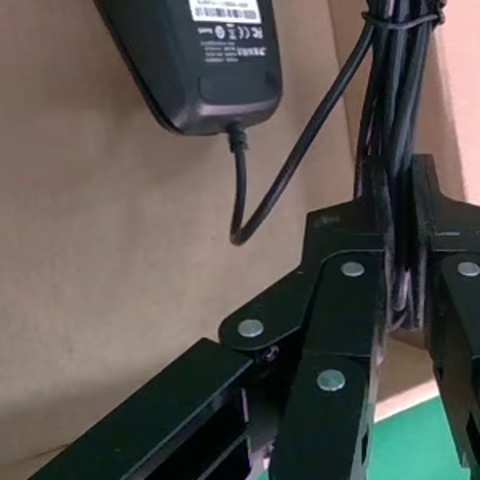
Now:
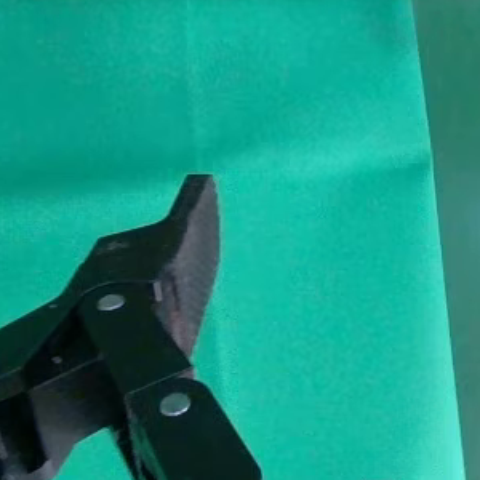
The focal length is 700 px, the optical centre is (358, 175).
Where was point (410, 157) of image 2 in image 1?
out of view
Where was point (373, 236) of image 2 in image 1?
out of view
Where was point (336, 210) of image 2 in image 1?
out of view
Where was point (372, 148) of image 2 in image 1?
out of view
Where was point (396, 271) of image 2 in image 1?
out of view
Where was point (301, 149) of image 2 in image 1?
out of view
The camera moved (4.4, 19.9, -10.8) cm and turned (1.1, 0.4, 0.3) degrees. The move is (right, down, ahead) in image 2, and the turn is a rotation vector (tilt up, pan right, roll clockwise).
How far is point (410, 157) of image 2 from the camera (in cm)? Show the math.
Same point in image 1: out of view, so can't triangulate
Depth ~ 42.0 cm
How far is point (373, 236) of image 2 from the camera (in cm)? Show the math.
Same point in image 1: out of view, so can't triangulate
Depth ~ 40.4 cm
